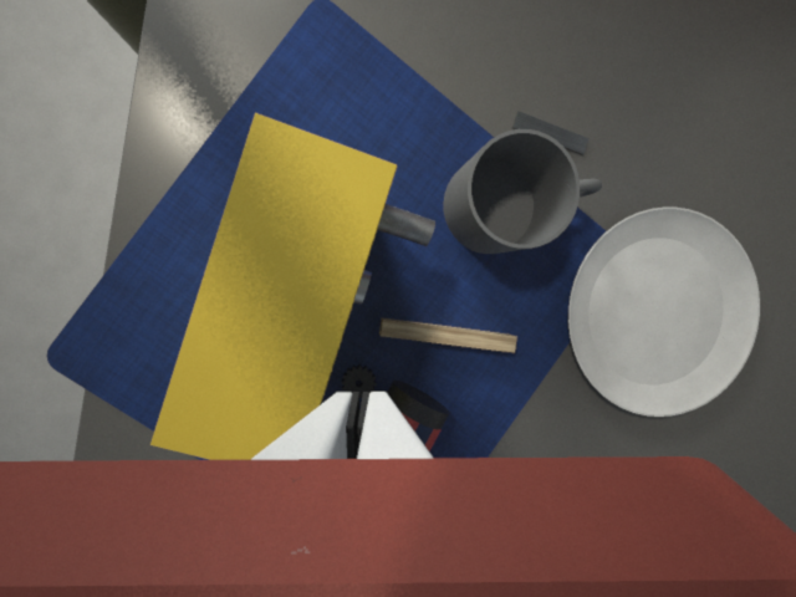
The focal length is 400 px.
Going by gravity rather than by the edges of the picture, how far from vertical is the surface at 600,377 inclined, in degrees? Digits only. 65
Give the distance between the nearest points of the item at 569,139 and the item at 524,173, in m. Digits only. 0.033
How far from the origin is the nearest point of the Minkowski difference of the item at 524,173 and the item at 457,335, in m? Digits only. 0.074
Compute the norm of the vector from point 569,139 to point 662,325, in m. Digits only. 0.212
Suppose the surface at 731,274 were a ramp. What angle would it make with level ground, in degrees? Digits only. 22
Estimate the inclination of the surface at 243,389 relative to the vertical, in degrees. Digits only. 90
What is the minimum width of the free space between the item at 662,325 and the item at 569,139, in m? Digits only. 0.074
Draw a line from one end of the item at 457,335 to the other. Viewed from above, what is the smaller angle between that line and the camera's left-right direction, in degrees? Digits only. 8
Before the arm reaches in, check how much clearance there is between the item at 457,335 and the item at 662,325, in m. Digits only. 0.054
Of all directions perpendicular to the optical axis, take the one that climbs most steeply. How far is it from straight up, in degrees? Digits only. 82
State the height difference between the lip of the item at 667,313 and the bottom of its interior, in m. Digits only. 0.013
